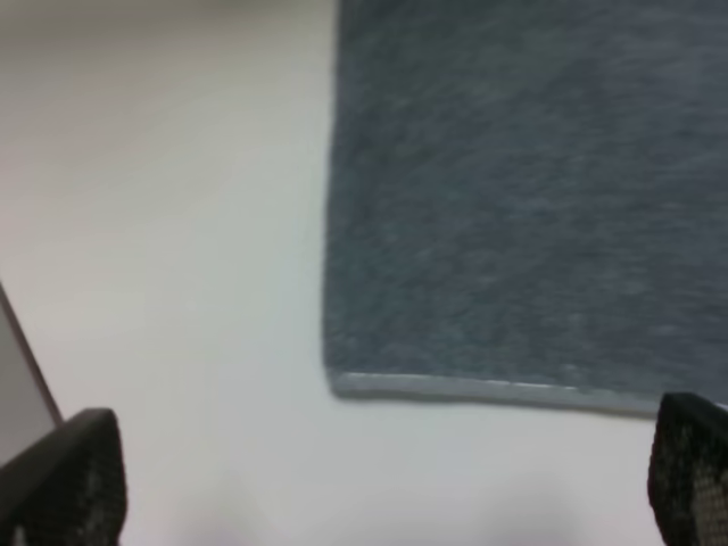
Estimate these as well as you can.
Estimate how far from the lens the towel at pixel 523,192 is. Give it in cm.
21.5cm.
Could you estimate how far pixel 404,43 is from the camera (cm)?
21.3cm.
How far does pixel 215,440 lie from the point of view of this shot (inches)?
8.9in.
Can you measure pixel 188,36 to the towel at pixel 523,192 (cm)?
11.5cm.
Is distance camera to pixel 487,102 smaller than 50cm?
Yes.
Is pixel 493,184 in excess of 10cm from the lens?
Yes.
